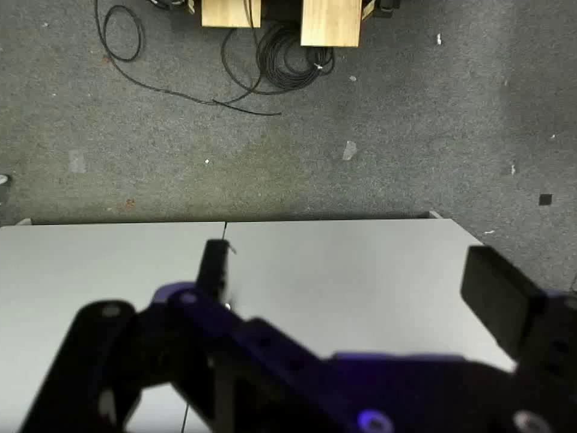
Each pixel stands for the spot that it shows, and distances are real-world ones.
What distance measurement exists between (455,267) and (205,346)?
962 mm

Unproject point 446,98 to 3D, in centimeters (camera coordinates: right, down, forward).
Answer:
(46.8, -35.3, 136.0)

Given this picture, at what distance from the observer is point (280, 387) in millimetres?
82

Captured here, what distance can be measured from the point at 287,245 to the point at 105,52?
2.517 feet

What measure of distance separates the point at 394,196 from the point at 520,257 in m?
0.488

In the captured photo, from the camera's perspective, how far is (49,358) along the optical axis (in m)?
0.617

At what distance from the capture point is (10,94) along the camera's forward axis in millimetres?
1236

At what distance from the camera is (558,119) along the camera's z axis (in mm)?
1405

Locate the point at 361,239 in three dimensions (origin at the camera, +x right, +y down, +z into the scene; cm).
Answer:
(18.3, 5.7, 113.2)

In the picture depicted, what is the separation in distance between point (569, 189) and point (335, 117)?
2.596 feet

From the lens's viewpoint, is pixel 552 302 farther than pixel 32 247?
No

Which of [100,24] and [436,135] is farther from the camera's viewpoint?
[436,135]

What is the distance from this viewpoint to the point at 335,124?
1354 millimetres

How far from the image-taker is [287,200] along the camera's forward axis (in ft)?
4.603

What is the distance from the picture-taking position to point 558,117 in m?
1.404

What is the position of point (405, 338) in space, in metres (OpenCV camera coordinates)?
(0.182, 0.192, 0.706)

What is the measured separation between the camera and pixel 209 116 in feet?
4.284

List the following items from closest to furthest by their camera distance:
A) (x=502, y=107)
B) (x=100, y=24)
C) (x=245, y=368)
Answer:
(x=245, y=368) → (x=100, y=24) → (x=502, y=107)

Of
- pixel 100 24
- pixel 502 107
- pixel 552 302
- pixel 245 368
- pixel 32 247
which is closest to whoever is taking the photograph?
pixel 245 368

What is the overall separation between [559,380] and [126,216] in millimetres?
1397

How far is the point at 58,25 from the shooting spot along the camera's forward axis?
47.14 inches

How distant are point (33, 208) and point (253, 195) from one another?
0.696 meters

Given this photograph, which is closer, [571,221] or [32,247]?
[32,247]
